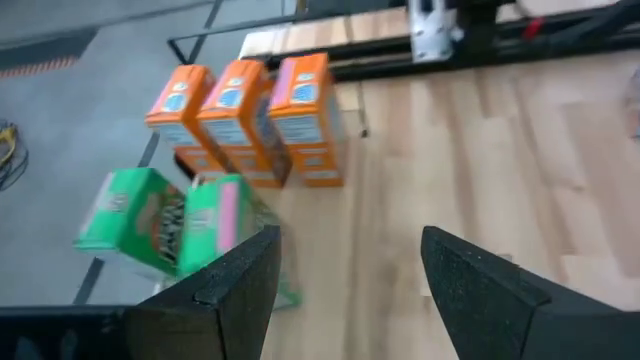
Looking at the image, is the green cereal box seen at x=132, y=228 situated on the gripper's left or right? Left for the green cereal box seen at x=132, y=228.
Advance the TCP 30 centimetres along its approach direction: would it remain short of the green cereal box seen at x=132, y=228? No
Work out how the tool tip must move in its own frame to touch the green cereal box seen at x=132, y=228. Move 15.8 centimetres to the left, 6.3 centimetres down and 12.6 centimetres forward.
